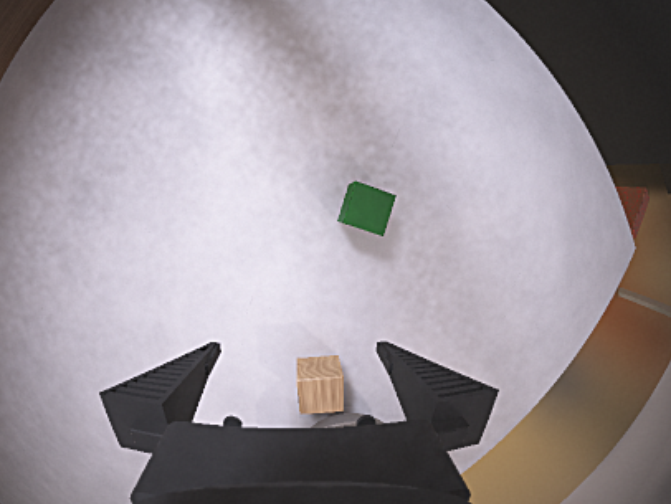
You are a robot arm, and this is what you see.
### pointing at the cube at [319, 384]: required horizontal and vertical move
right 16 mm, down 67 mm

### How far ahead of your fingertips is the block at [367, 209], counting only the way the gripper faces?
~73 mm

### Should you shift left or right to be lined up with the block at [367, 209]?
right

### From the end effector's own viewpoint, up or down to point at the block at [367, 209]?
up

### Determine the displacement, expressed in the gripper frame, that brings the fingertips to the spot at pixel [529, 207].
right 227 mm, up 79 mm, forward 102 mm

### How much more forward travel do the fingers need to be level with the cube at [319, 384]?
~69 mm

